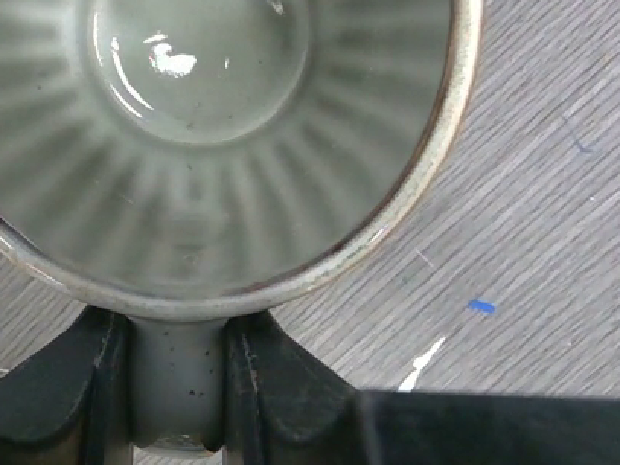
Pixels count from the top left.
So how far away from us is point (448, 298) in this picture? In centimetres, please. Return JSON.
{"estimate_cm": 21.2}
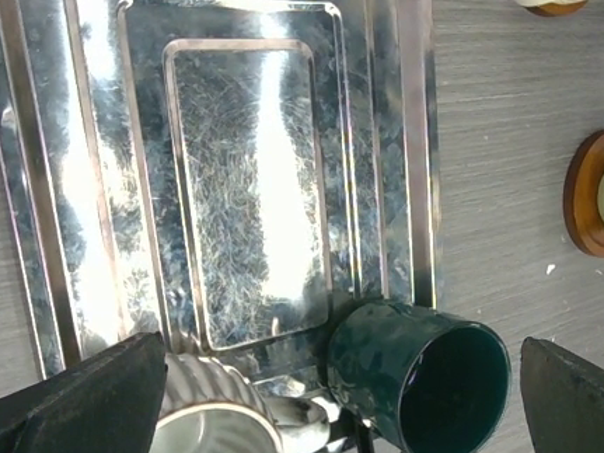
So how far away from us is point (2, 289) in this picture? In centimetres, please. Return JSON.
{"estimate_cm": 30.8}
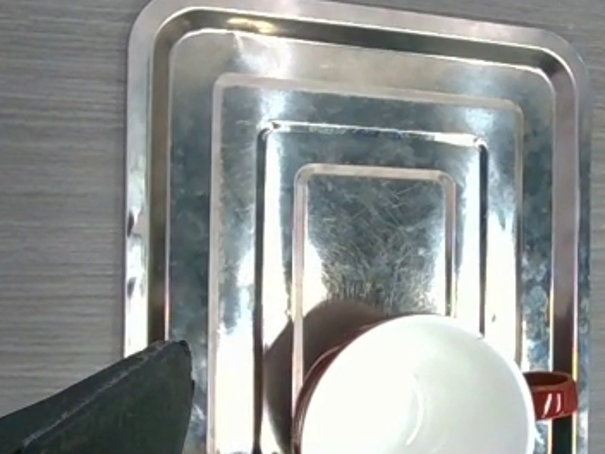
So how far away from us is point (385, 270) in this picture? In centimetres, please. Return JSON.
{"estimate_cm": 41.1}
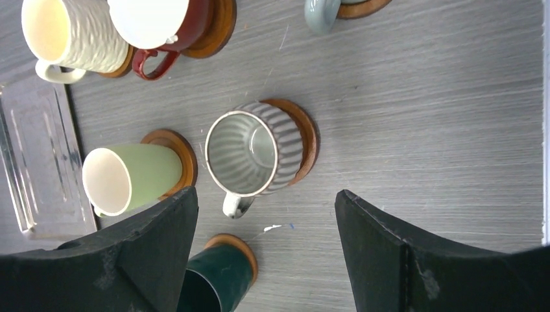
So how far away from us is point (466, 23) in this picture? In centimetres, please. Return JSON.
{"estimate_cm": 26.3}
